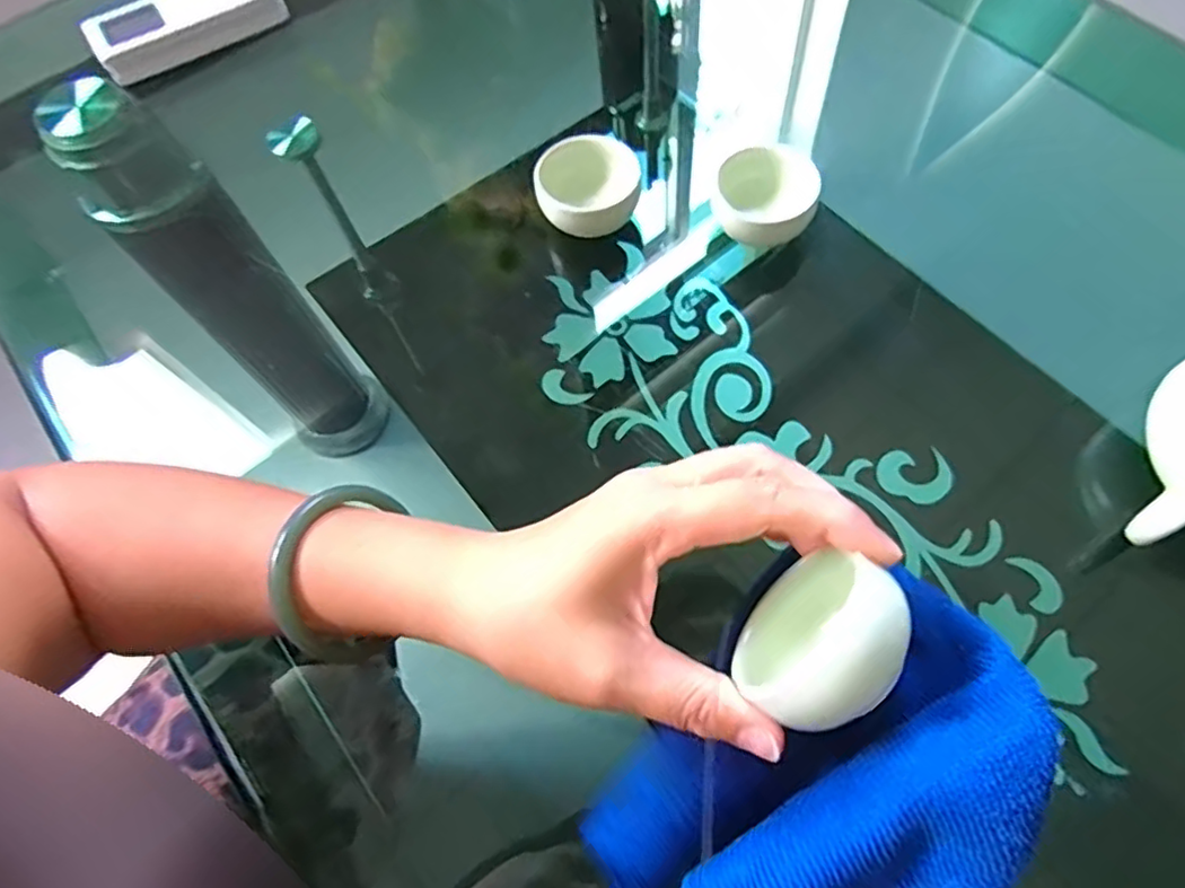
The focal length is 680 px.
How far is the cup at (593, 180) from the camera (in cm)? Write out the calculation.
Edge pixels: (532, 184), (640, 184)
Physical size ~ 6.1 cm
Size in pixels = 640 - 532 = 108 px
Distance = focal length * physical size / size in pixels = 680 * 6.1 / 108 = 38.4 cm
